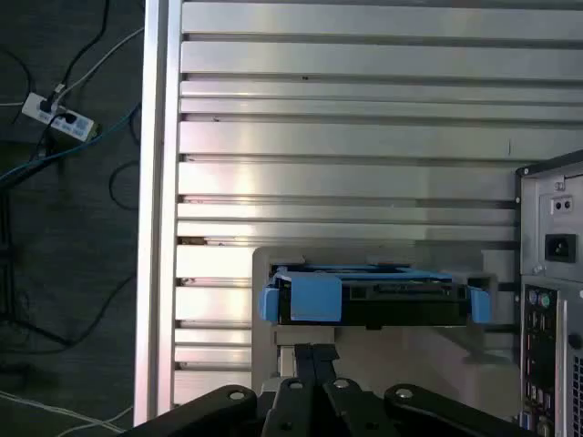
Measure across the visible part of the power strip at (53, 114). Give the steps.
Actual size: about 24.7 cm
Opposite edges: (25, 102), (95, 134)
Apparent size = sqrt((95 - 25)^2 + (134 - 102)^2) = 77 px
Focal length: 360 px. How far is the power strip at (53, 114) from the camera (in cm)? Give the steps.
Distance = focal length * actual size / apparent size = 360 * 24.7 / 77 = 115.5 cm
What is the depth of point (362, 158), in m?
0.352
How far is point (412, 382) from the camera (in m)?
0.332
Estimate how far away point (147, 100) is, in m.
0.350
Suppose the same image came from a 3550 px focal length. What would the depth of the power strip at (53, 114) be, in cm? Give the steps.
Distance = focal length * actual size / apparent size = 3550 * 24.7 / 77 = 1138.8 cm
